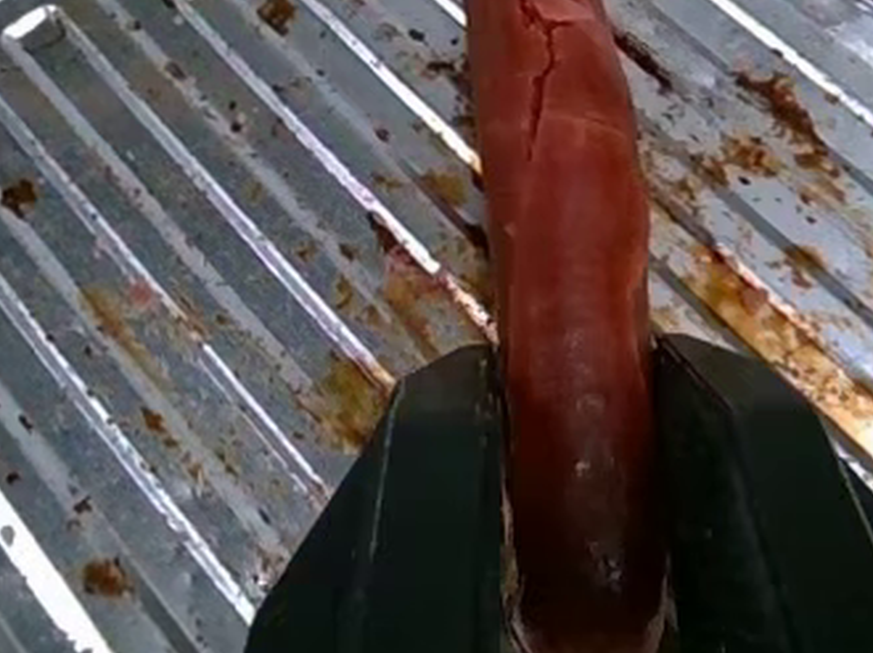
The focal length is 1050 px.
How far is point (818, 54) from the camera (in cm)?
14.4
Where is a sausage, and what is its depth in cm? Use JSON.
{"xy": [556, 210], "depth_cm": 10.6}
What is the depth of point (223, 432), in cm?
12.1
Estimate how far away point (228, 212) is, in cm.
13.4
